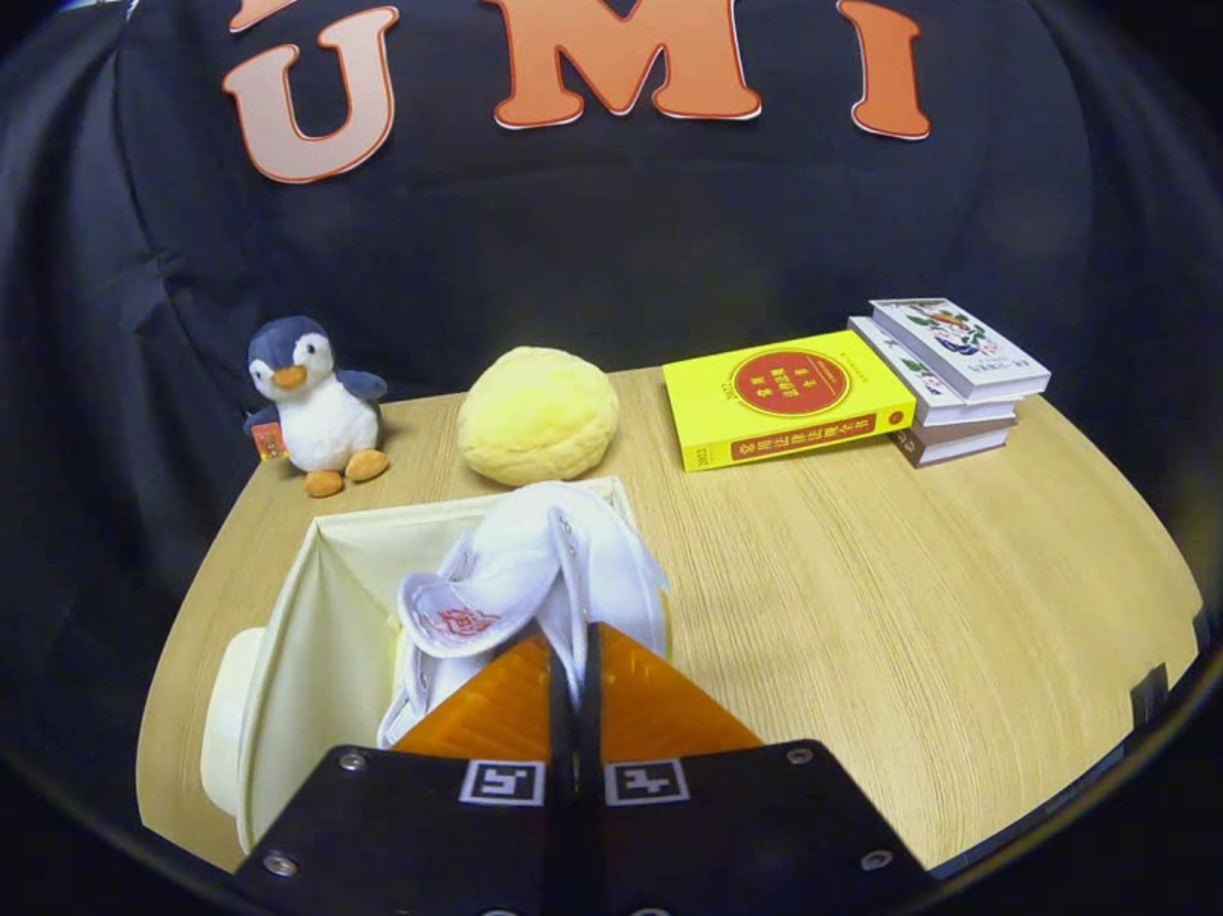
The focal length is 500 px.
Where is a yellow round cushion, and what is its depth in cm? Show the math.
Pixel: (539, 415)
Opposite edges: (458, 416), (619, 416)
Size in the image = 619 - 458 = 161 px
Physical size ~ 15.6 cm
Distance = focal length * physical size / size in the image = 500 * 15.6 / 161 = 48.4 cm
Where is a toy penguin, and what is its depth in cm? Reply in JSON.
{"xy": [314, 403], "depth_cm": 49.9}
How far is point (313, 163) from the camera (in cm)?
54.9
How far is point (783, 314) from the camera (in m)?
0.699
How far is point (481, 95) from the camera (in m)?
0.495
